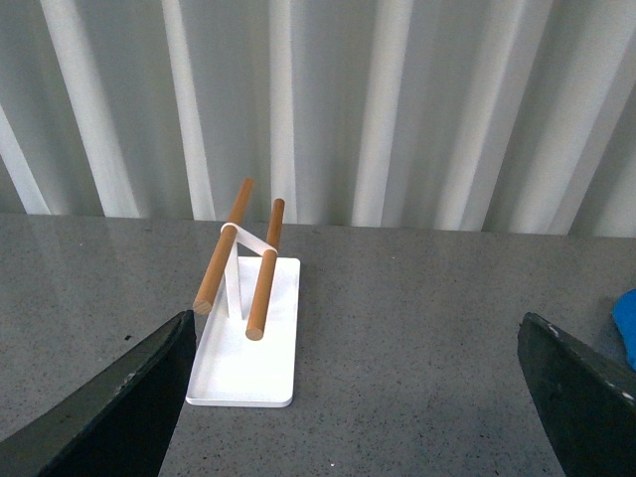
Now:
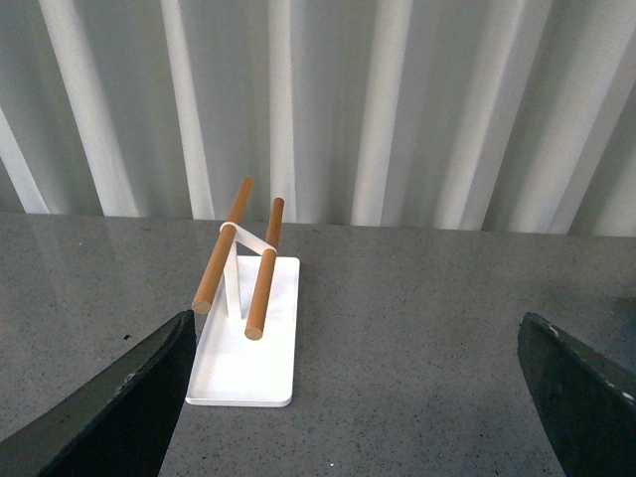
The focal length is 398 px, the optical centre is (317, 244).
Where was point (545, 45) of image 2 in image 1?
[545, 46]
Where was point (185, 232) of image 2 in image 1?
[185, 232]
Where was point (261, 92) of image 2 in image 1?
[262, 93]
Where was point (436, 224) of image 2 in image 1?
[437, 224]
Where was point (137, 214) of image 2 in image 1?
[138, 214]
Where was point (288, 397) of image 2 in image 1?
[289, 398]
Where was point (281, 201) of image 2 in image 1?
[282, 202]
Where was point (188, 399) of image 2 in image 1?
[188, 400]
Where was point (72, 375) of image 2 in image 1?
[73, 375]
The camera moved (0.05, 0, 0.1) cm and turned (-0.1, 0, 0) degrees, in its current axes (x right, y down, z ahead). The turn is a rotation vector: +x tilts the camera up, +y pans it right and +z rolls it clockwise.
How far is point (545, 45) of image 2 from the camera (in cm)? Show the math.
In image 1: (545, 46)
Lens distortion: small
Without the rotation = (545, 46) rotated by (0.1, 0, 0) degrees = (545, 45)
Disparity in x = 545 - 545 = 0 px, too small to triangulate
Depth by eye ≈ 58.9 cm
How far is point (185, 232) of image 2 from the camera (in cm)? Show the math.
In image 1: (185, 232)
Lens distortion: small
Without the rotation = (185, 232) rotated by (0.1, 0, 0) degrees = (185, 231)
Disparity in y = 231 - 232 = -1 px, too small to triangulate
Depth by eye ≈ 66.8 cm
